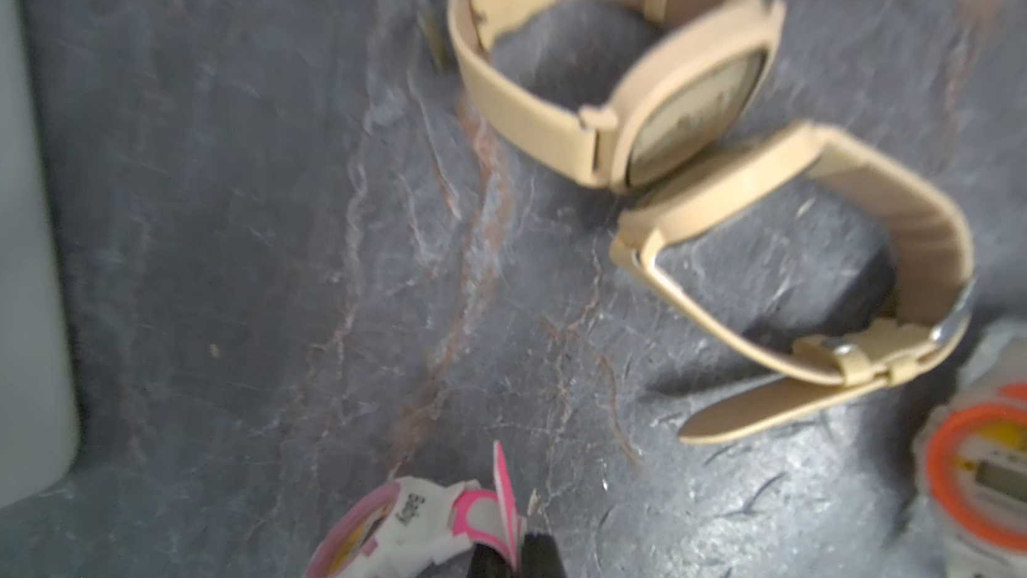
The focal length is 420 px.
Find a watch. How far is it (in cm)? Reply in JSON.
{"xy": [618, 143], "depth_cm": 7.6}
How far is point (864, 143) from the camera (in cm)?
9.6
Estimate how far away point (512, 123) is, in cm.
8.8
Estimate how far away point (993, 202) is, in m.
0.093
